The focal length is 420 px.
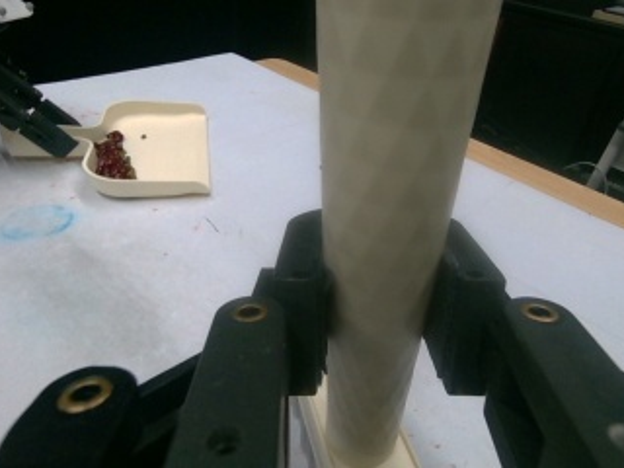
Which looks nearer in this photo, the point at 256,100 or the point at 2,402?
the point at 2,402

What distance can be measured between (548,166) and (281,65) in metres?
1.400

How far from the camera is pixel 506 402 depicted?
2.79 inches

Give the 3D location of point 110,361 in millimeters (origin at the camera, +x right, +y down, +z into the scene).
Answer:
(-114, 73, 246)

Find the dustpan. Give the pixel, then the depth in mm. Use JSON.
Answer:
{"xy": [158, 147], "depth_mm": 442}

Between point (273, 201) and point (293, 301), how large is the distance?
308mm

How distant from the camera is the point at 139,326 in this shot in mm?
267

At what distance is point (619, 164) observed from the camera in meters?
1.430

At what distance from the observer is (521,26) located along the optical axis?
1.655 m

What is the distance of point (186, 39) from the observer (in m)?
1.319

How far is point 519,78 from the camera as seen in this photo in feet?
5.629

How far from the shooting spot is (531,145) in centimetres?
174.0

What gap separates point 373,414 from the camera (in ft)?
0.352

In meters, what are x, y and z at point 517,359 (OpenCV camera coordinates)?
(0.032, 0.020, 0.064)

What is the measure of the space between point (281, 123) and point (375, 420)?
444 mm

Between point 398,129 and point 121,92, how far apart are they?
0.578 meters

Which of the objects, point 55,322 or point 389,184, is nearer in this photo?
point 389,184

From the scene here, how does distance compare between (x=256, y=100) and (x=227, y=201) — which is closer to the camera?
(x=227, y=201)
